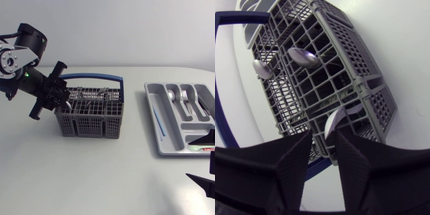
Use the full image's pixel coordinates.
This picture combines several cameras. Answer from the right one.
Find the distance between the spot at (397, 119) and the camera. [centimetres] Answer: ~20.4 cm
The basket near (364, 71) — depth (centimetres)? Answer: ~14.9 cm
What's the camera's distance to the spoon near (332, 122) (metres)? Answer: ~0.113 m
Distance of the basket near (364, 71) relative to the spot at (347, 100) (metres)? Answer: ~0.050 m
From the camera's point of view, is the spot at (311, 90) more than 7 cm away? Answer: Yes
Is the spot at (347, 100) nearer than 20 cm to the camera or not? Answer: Yes
